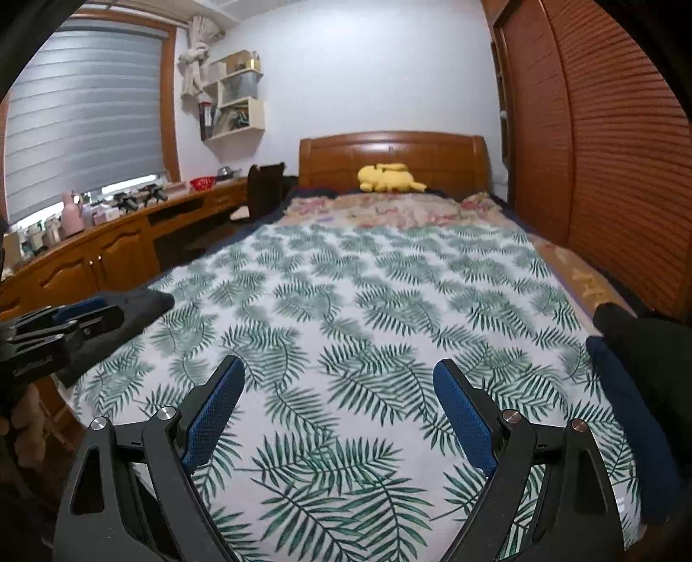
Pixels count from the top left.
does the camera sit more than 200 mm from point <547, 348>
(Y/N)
Y.
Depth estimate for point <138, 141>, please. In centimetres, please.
128.2 cm or so.
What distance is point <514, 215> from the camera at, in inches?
45.6 in.
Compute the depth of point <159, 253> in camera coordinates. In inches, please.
About 50.6 in.
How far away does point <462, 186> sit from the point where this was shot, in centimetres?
Looks like 165.7 cm.
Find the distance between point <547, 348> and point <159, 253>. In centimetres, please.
Around 170.4 cm.
